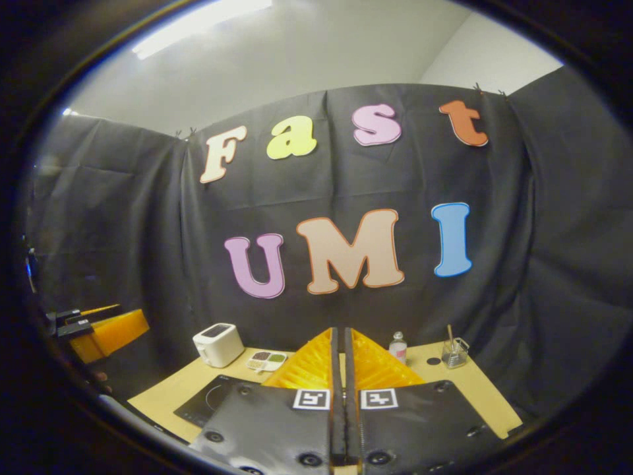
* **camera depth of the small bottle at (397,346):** 22.7 in.
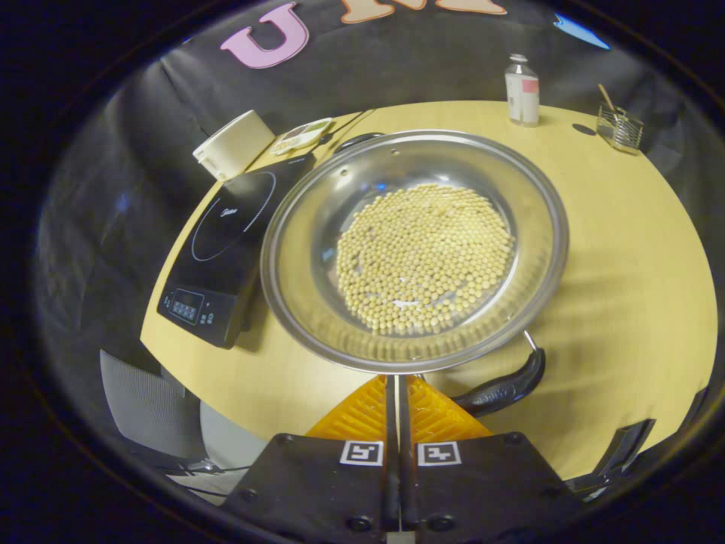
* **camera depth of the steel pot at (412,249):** 9.4 in.
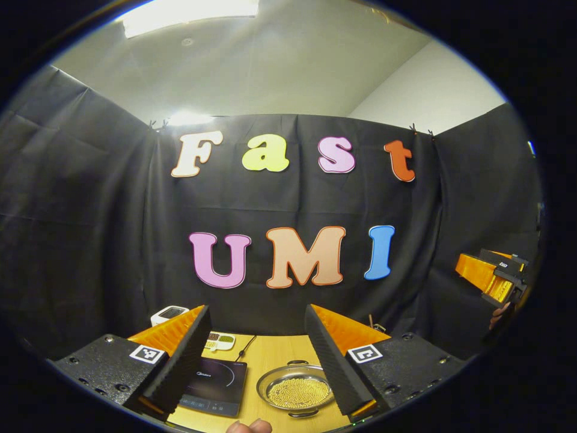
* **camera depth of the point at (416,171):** 33.4 in.
